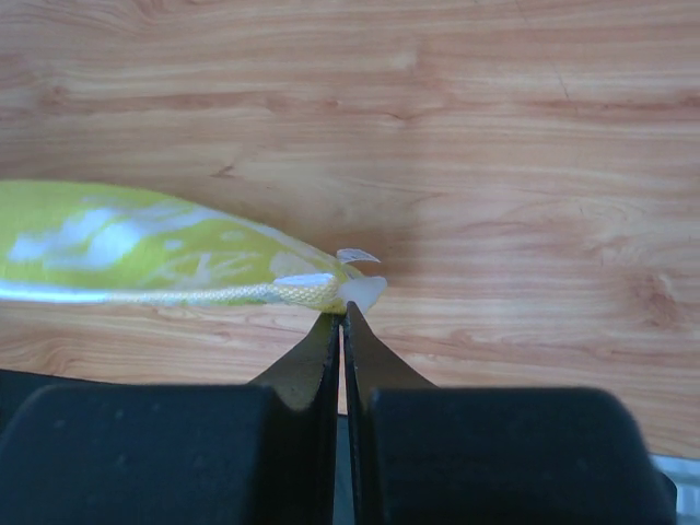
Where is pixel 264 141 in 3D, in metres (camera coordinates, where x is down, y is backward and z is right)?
(-0.102, -0.362, -0.069)

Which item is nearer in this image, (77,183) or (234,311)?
(234,311)

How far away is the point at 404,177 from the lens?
0.339 m

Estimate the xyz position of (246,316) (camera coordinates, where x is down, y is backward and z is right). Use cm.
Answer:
(4.9, -37.1, -8.6)

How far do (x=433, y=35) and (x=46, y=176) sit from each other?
0.382 metres

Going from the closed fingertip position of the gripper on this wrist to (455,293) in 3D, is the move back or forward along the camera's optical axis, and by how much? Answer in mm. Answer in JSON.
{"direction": "forward", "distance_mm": 186}

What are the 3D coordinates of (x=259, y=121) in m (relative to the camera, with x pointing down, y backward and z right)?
(-0.119, -0.362, -0.073)

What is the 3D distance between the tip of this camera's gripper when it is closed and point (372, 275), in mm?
200

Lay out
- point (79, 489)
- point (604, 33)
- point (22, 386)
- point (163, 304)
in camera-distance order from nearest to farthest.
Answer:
point (79, 489), point (604, 33), point (163, 304), point (22, 386)

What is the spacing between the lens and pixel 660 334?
0.305 metres

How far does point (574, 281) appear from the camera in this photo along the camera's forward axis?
31.6cm

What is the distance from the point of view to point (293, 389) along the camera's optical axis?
79 mm

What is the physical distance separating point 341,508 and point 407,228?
23.7cm

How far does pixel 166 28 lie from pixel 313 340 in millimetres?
383

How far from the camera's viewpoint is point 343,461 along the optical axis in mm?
345

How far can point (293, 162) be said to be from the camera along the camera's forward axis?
358 mm

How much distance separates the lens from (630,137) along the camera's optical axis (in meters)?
0.305

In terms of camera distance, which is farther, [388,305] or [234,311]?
[234,311]

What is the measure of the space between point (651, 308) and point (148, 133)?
438mm

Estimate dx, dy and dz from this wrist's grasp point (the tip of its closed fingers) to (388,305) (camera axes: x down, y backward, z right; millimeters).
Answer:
(16, -197, 37)

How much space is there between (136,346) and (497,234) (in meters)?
0.337

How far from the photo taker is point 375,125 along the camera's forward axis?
0.342 m

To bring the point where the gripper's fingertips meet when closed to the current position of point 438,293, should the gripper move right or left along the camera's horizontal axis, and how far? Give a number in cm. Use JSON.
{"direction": "right", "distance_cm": 7.5}

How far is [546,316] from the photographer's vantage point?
1.053 ft

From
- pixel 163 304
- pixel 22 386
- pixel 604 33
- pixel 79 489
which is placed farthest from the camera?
pixel 22 386

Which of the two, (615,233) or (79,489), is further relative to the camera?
(615,233)

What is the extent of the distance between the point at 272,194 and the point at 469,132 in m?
0.168
